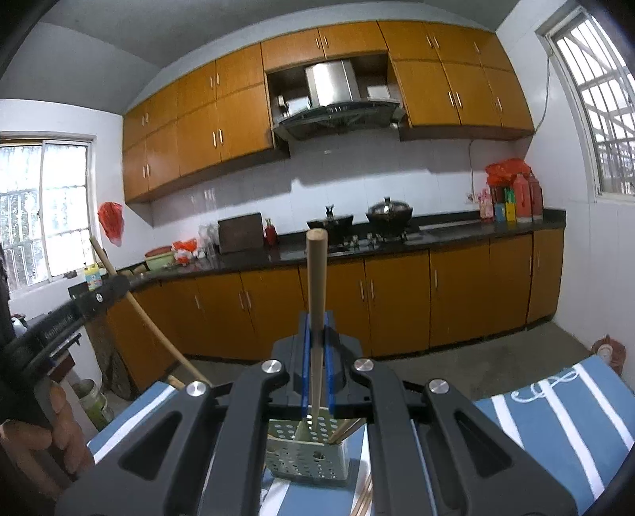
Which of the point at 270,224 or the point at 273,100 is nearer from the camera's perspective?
the point at 273,100

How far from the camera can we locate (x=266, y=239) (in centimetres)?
193.7

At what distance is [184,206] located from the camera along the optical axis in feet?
6.802

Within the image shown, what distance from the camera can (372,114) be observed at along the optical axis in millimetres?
1371

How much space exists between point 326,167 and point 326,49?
947 millimetres

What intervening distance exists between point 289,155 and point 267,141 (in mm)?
370

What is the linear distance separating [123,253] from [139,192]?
585 mm

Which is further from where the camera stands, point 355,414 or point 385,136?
point 385,136

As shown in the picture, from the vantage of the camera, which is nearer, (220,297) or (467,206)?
(220,297)

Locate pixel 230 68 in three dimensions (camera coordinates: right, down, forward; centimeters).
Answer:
(-66.0, -146.1, 136.8)

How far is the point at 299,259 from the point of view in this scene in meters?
1.390

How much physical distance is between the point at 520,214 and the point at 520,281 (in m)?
0.509

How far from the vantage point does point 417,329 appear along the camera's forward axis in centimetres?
137.3

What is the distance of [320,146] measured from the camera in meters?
1.769

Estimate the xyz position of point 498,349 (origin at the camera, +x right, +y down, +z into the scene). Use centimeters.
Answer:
(120.6, 60.0, 120.7)

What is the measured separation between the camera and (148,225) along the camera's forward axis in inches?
83.08

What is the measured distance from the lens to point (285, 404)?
2.58 inches
